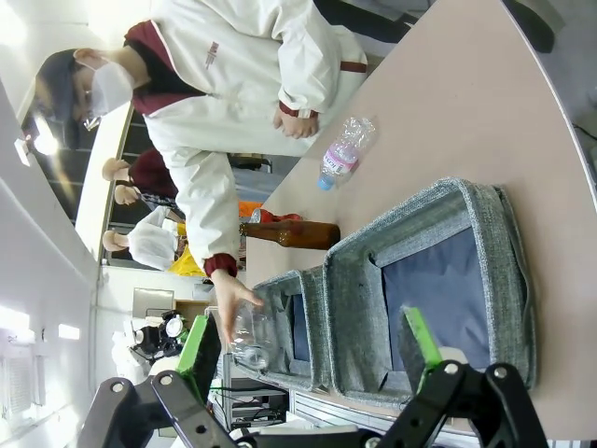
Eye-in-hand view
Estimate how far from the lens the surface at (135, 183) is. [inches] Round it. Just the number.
80
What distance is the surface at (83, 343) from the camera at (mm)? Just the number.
4351
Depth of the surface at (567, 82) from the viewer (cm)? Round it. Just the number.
91
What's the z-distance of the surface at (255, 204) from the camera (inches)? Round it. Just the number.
110
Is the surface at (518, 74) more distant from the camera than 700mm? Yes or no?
No.
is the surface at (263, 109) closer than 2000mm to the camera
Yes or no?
Yes.
